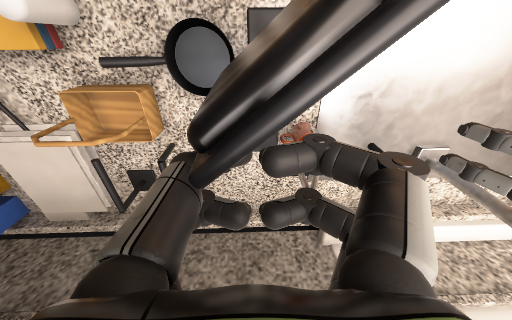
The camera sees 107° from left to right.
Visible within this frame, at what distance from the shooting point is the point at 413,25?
0.04 metres

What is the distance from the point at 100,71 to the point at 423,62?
0.82 metres

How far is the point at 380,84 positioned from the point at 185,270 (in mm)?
894

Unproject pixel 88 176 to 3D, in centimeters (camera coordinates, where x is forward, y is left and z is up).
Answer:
(60.4, 53.4, -5.3)

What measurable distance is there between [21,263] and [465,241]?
1.83 meters

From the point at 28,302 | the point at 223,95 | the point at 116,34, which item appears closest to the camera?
the point at 223,95

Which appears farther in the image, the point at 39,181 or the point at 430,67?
the point at 39,181

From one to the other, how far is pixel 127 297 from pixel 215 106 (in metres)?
0.05

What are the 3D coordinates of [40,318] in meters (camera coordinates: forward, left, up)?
(0.029, 0.033, -0.025)

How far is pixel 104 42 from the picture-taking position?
0.44 meters

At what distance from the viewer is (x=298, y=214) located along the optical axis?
0.11 meters

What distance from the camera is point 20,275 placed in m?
0.71

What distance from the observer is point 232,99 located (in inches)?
2.46

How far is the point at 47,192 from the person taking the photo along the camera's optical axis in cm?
62.1

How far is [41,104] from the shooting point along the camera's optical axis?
515 mm

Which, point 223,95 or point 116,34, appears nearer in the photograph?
point 223,95

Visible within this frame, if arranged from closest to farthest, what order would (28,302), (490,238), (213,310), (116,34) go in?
(213,310)
(116,34)
(28,302)
(490,238)

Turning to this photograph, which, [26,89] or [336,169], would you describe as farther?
[26,89]

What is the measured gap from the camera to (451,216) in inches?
28.42

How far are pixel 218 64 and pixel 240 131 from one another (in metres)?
0.48

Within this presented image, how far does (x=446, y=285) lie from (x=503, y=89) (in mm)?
660

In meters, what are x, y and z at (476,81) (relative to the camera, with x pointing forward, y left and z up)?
(0.512, -0.597, 0.212)

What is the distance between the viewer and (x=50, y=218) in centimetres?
70.2
